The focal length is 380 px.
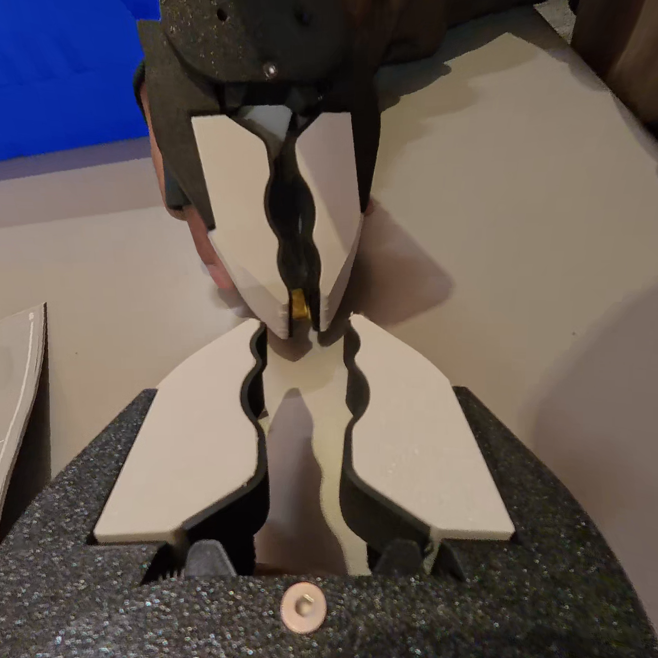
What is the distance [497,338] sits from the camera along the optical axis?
0.18 meters

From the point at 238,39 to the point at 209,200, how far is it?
0.06 meters

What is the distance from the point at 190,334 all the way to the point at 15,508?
0.363 feet

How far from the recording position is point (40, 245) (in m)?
0.25

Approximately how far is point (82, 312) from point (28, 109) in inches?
7.05

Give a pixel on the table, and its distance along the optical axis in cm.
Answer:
[540, 240], 20.5 cm

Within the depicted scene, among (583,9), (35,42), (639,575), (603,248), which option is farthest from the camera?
(583,9)

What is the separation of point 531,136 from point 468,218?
79 millimetres

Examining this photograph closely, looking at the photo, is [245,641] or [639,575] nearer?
[245,641]

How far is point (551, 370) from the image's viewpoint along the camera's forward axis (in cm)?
16.8

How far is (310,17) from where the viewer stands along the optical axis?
0.15 metres

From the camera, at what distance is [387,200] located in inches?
9.21

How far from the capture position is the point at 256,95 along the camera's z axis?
6.17 inches

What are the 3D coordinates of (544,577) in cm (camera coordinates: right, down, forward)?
(3.2, 3.8, 5.7)

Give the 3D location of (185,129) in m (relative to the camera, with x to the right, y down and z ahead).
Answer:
(-0.054, -0.074, 0.142)

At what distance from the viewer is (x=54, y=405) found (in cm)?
18.4

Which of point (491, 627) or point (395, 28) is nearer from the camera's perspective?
point (491, 627)

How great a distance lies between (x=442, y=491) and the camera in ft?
0.23
